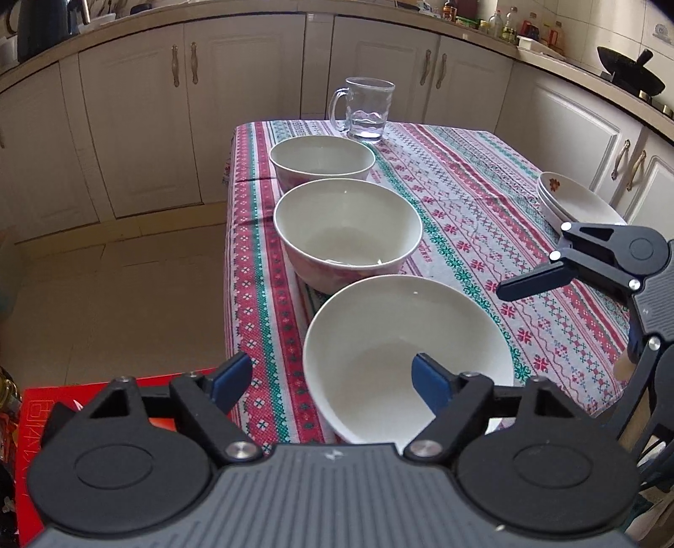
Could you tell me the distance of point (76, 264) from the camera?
0.96 meters

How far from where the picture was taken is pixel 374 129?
45.2 centimetres

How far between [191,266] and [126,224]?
1.198ft

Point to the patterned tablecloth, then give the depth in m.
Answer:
(484, 219), 0.339 m

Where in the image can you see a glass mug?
(366, 110)

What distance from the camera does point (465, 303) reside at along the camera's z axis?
17.6cm

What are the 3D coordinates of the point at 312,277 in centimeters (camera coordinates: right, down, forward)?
(-1.4, -0.4, 21.2)

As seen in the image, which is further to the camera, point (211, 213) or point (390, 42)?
point (211, 213)

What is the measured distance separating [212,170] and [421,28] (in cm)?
88.0

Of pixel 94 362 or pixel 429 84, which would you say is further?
pixel 429 84

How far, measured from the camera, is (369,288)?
0.590 feet

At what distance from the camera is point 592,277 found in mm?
142

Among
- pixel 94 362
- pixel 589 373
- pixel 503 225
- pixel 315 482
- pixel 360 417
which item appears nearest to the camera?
pixel 315 482

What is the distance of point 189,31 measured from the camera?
2.039ft

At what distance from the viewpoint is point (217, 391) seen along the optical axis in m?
0.11

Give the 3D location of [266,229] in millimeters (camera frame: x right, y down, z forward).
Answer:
(-64, -51, 291)

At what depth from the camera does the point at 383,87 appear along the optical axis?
43.6cm

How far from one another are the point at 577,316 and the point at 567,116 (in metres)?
0.95

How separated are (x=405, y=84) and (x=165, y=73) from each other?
31.57 inches
